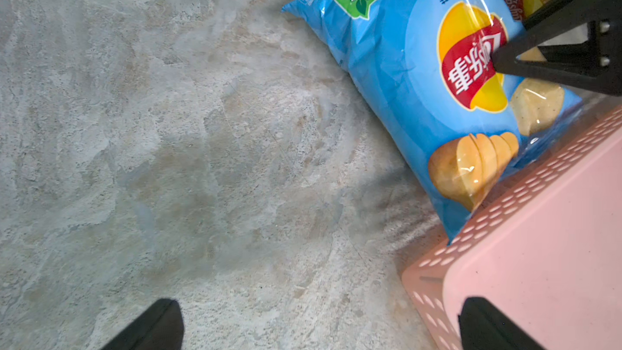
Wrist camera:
Relative to the gripper, is the pink basket at (601, 253) on the right or the left in this photo?
A: left
B: right
-> B
Is 8 cm of forward travel enough to carry the fingertips beyond the point where they line up with the pink basket at (601, 253)?
A: Yes
B: No
-> B
